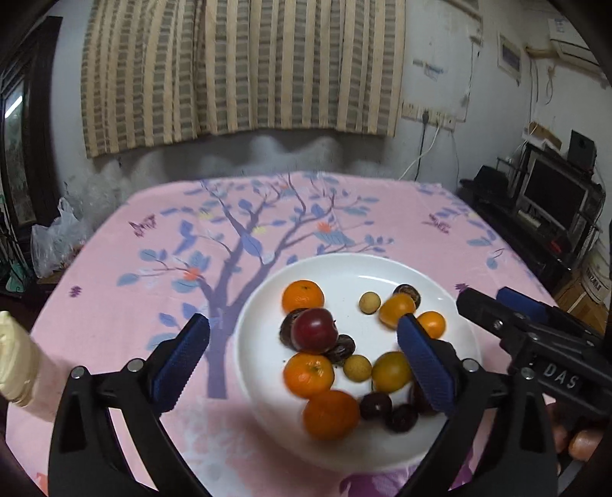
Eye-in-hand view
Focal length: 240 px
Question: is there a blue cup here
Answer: no

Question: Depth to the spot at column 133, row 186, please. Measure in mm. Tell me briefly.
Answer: 915 millimeters from the camera.

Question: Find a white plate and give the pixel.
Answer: column 268, row 302

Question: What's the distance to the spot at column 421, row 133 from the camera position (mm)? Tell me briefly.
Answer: Roughly 942 millimeters.

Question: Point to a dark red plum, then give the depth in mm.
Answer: column 314, row 330, 178 millimeters

